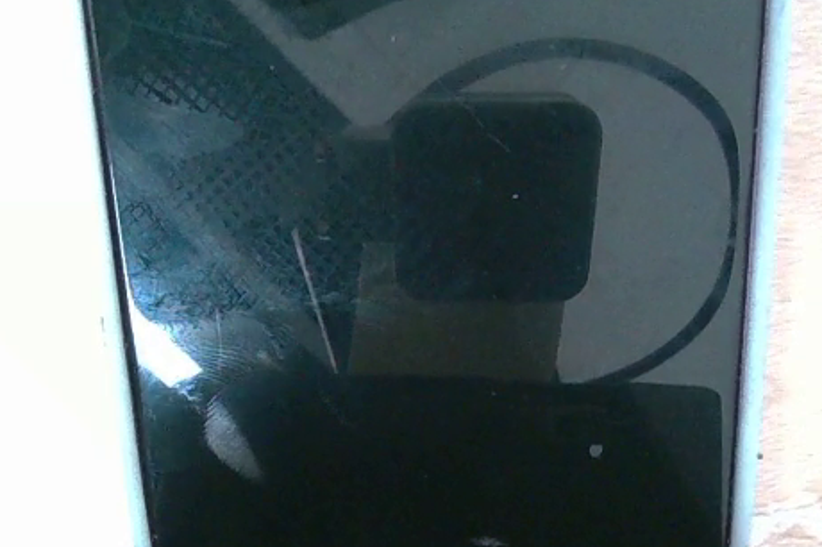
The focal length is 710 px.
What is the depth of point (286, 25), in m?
0.073
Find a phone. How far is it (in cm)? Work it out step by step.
Location: (444, 195)
Edges: (125, 373), (762, 373)
Apparent size = 762 - 125 = 637 px
Real size ≈ 7.3 cm
Distance = focal length · real size / apparent size = 710 · 7.3 / 637 = 8.1 cm
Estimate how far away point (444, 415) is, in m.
0.080
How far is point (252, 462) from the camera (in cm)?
8.1
